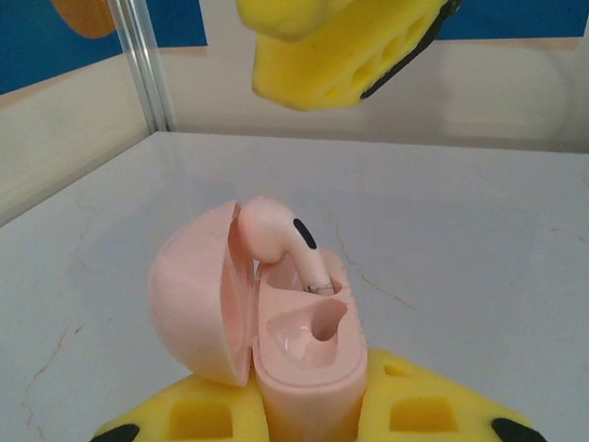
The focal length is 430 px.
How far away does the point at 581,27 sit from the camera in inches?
19.40

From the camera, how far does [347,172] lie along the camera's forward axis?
0.533 metres

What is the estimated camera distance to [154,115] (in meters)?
0.766

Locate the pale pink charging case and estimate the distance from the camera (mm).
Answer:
(308, 361), 77 mm

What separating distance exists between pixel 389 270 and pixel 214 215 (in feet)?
0.991

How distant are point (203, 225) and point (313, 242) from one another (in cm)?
2.4

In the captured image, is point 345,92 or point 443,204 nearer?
point 345,92

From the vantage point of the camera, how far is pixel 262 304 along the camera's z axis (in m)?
0.084

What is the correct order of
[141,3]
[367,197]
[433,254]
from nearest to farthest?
[433,254]
[367,197]
[141,3]

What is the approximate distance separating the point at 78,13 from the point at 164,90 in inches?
6.88

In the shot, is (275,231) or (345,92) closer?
(275,231)

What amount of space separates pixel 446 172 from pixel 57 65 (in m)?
0.545

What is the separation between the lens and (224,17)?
0.670m

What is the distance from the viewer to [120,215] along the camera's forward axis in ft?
1.658

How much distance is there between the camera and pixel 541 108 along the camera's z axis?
55.4 centimetres

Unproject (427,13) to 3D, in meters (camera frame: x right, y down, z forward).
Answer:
(0.039, -0.061, 0.122)

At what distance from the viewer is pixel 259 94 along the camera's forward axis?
0.109 meters

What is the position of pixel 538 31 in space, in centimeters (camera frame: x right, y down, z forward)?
(30.4, -23.5, 51.1)
